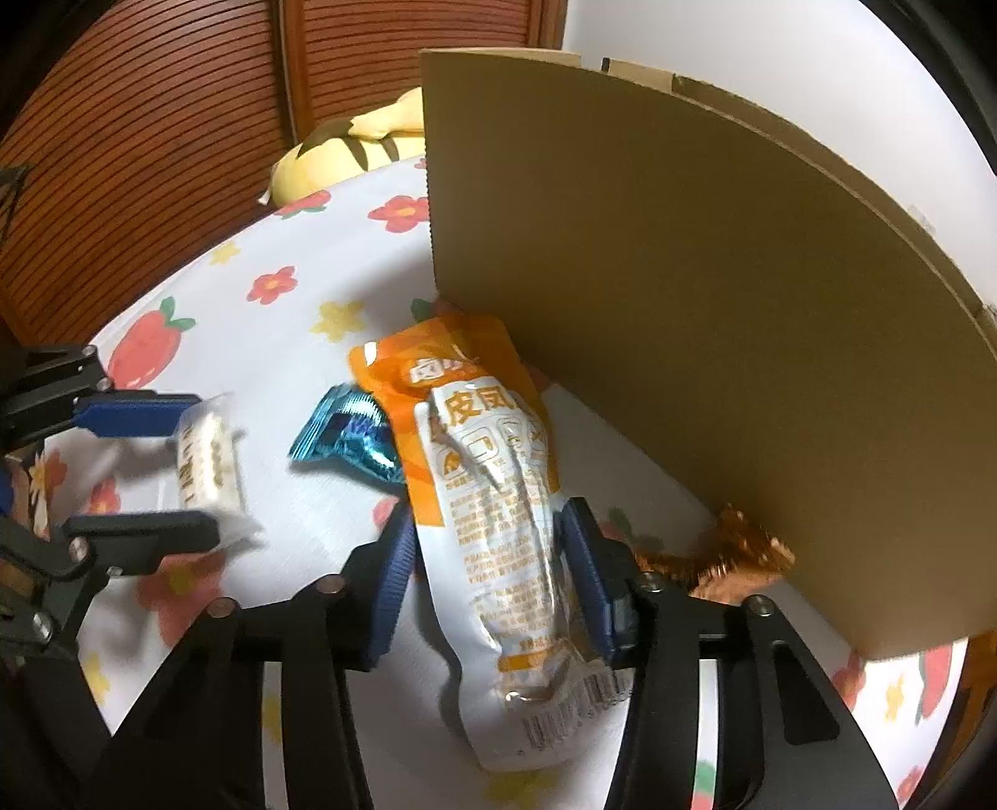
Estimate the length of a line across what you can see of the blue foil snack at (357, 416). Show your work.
Physical size ≈ 2.5 cm
Endpoints: (347, 461), (364, 391)
Size in pixels = √((364 − 347)² + (461 − 391)²) = 72 px
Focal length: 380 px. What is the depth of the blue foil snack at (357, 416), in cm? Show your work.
Distance from the camera = focal length × physical size / size in pixels = 380 × 2.5 / 72 = 13.2 cm
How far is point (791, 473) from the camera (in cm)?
8.7
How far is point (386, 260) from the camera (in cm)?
20.4
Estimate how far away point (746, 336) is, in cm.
7.8
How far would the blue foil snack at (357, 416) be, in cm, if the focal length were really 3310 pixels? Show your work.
Distance from the camera = focal length × physical size / size in pixels = 3310 × 2.5 / 72 = 114.9 cm
